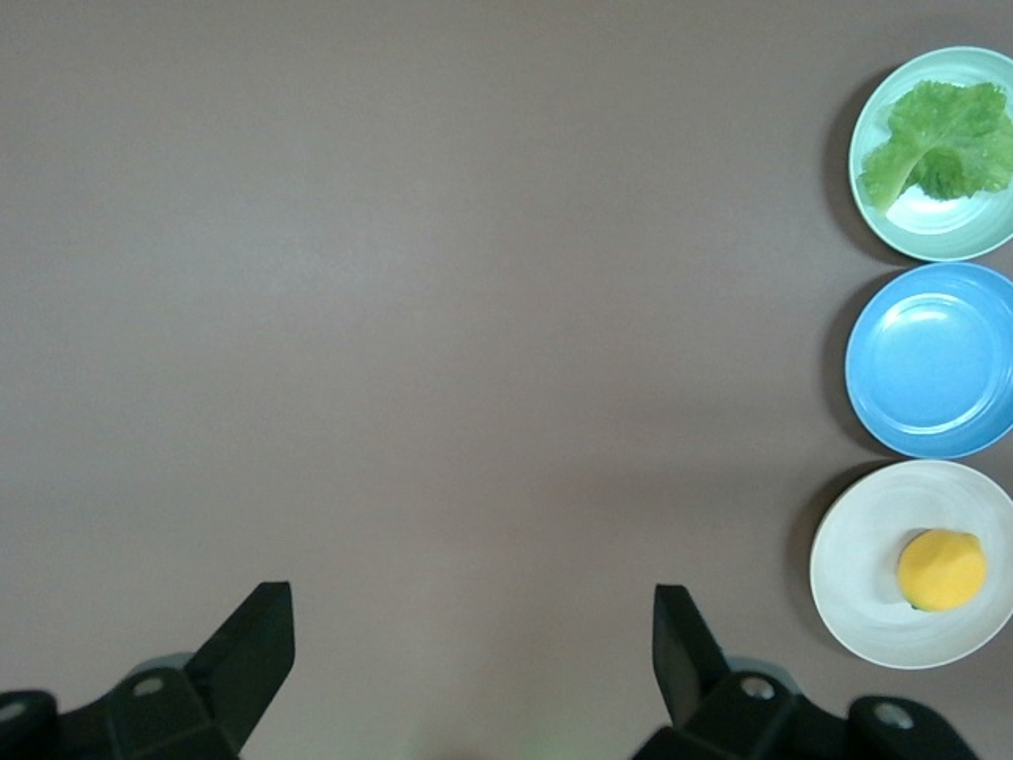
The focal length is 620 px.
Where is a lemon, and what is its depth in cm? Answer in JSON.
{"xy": [940, 569], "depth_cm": 60.9}
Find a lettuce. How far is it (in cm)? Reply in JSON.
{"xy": [947, 135], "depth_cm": 58.5}
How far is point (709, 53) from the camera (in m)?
0.596
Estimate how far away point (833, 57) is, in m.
0.598
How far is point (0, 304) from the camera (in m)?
0.617
